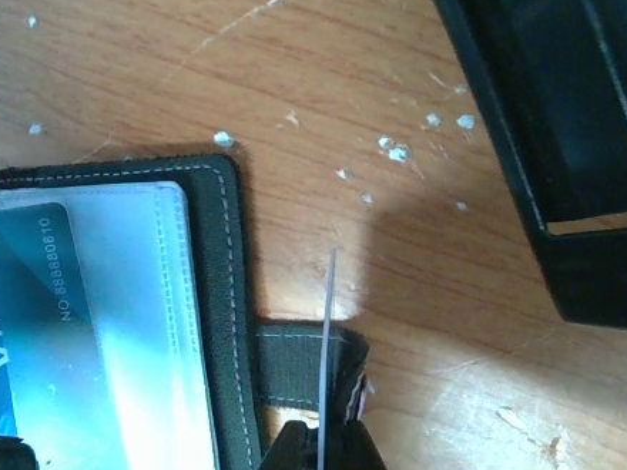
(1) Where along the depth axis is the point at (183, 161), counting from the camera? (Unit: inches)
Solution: 5.2 inches
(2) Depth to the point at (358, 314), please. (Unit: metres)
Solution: 0.128 metres
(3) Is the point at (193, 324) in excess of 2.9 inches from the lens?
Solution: yes
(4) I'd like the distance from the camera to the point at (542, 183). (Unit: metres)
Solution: 0.079 metres
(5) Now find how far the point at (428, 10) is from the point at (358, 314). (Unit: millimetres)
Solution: 66 millimetres
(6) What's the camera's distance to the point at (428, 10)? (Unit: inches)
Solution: 4.4 inches
